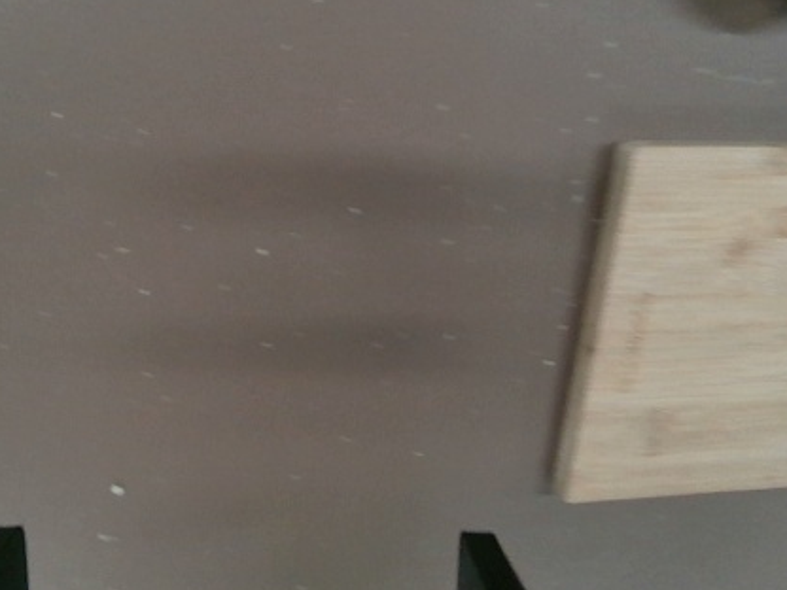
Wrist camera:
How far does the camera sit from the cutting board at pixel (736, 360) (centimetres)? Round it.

46

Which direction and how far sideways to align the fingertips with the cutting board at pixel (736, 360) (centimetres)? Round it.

29 to the right

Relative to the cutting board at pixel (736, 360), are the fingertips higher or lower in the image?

lower

